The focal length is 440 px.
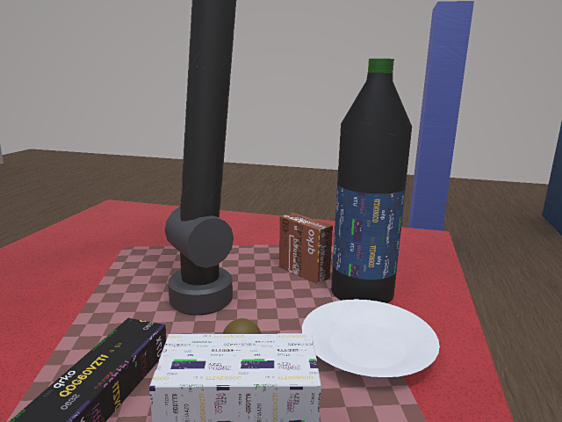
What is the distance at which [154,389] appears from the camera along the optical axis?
315 millimetres

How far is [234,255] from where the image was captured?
738 millimetres

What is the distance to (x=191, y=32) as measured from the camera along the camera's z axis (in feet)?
1.619

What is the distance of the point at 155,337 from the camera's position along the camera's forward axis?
1.501 ft

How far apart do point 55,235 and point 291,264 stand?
45.2 cm

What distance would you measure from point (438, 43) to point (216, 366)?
243.6cm

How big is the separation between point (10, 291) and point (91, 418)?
329 mm

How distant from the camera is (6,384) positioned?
432 millimetres

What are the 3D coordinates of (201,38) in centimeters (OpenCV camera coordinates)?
(-8.7, -19.0, 48.6)

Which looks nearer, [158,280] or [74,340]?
[74,340]

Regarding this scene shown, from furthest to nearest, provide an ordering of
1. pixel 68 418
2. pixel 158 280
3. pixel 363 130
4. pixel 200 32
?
pixel 158 280 > pixel 363 130 > pixel 200 32 > pixel 68 418

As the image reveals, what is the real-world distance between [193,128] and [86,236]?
16.34 inches

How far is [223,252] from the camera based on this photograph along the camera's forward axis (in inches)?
21.76

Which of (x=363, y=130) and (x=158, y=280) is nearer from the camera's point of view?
(x=363, y=130)

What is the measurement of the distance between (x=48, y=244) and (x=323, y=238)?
485 mm

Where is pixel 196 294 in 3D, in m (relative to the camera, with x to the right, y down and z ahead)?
(-0.104, 0.103, 0.545)

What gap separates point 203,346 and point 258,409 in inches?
2.70

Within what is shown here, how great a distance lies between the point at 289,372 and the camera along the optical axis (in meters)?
0.331

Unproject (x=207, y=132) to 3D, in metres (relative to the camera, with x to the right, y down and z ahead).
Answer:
(-0.085, -0.091, 0.511)

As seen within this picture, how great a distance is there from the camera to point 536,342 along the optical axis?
185.9 centimetres

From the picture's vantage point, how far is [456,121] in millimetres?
2458

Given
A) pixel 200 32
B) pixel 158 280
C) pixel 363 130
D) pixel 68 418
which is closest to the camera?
pixel 68 418

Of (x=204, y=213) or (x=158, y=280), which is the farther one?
(x=158, y=280)
